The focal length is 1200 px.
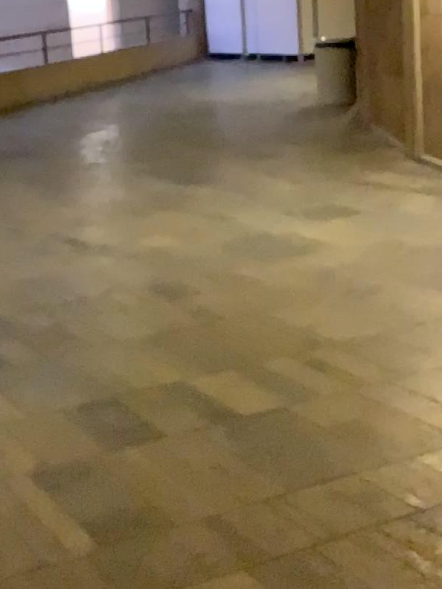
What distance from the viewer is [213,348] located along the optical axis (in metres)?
4.79

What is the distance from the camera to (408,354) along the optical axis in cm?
458

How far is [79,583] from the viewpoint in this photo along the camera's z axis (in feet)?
9.95

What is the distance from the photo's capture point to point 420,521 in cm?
327

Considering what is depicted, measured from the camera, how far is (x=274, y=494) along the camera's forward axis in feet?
11.4

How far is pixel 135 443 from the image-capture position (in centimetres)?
391

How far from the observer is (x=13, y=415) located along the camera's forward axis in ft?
13.8
